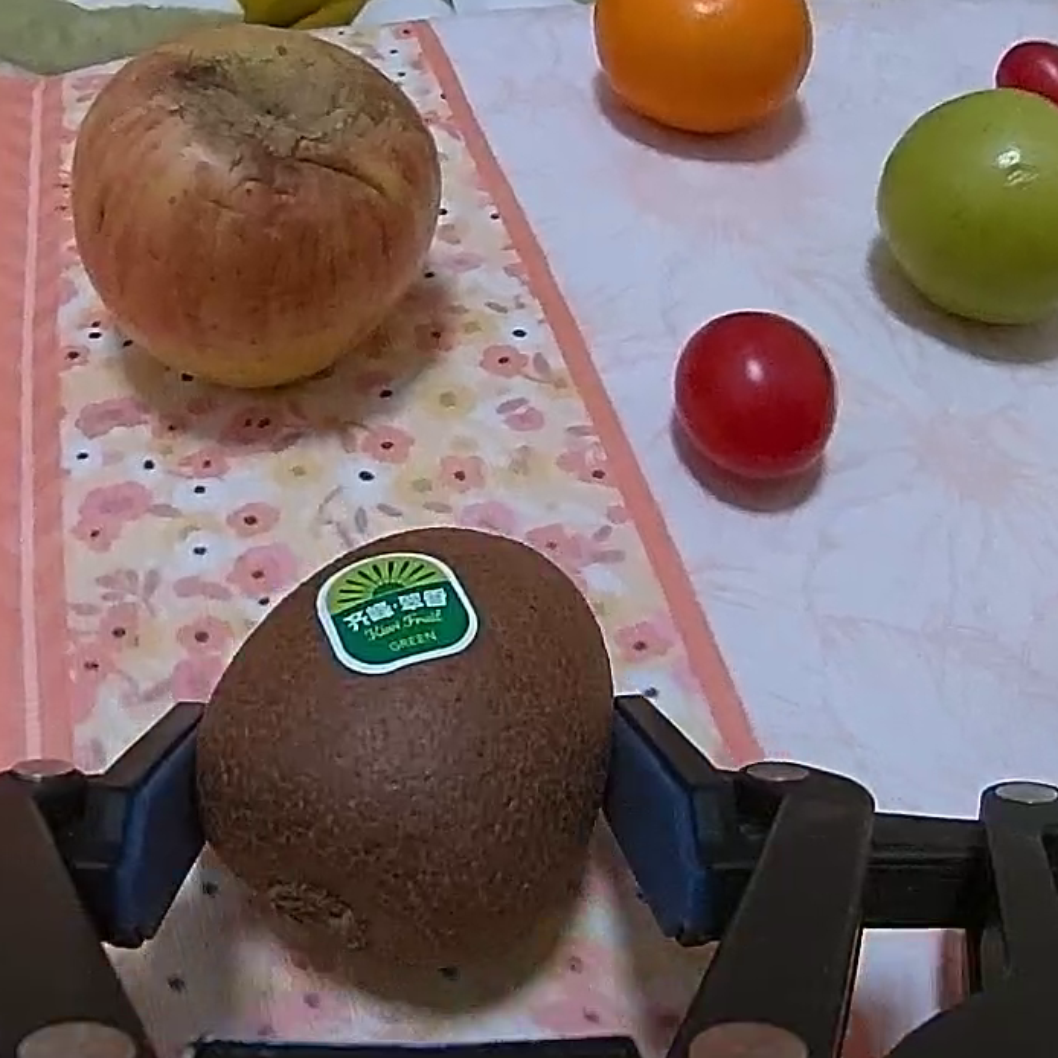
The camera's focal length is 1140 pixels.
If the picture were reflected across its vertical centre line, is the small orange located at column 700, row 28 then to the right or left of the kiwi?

left

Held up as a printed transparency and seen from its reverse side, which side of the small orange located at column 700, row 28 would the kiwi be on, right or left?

right

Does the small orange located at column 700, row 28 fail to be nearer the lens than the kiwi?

yes

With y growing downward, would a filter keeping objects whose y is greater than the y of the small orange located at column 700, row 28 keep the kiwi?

yes

